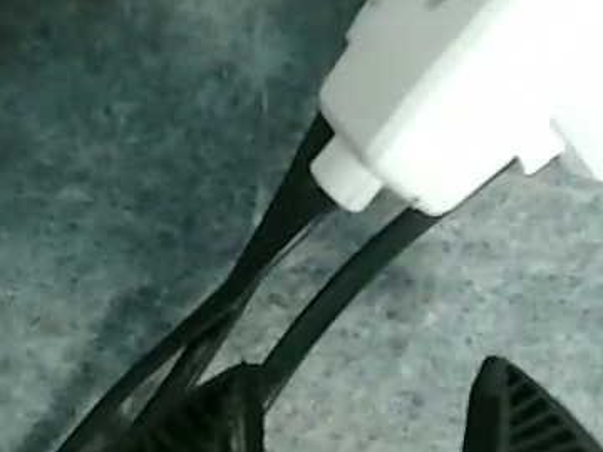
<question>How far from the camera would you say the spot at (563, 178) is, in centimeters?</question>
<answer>About 14.4 centimeters</answer>
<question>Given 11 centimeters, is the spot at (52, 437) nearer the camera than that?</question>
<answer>No</answer>
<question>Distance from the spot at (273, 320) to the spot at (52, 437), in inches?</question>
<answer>About 2.0 inches</answer>
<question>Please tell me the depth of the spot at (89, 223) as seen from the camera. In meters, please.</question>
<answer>About 0.147 meters</answer>
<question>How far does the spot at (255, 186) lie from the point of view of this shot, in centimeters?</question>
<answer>About 14.5 centimeters</answer>
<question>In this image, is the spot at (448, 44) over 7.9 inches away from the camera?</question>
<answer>No</answer>
